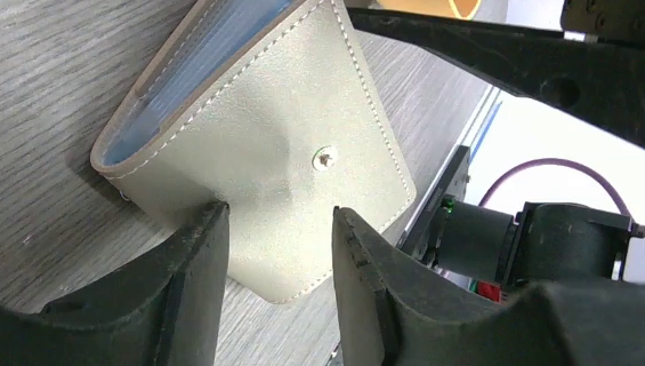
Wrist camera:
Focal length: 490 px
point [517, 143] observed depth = 0.717 m
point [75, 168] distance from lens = 0.113 m
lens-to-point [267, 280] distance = 0.174 m
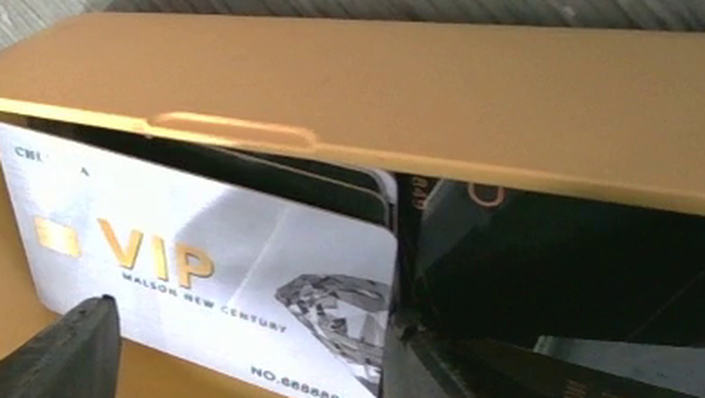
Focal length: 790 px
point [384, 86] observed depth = 0.099 m
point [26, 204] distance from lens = 0.162 m
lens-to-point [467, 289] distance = 0.131 m
